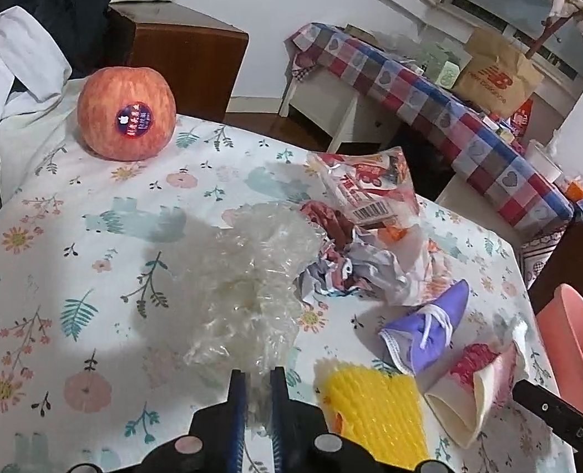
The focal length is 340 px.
**Which is further off, the point at (x=292, y=284) or the point at (x=204, y=221)?**
point at (x=204, y=221)

**Less than 0.1 metres between the lens and the point at (x=118, y=90)? (yes/no)**
No

**How far into the scene is the point at (x=28, y=298), counting from the camera (metres)? Digits only.**
0.138

**I wonder if the point at (x=104, y=42) is further away from the camera than the point at (x=380, y=94). (yes/no)**
No

**is the camera less than 0.06 metres away from the point at (x=252, y=237)
(yes/no)**
No

**The point at (x=204, y=221) from the point at (x=28, y=298), distance (metres)? Digits only.**
0.126

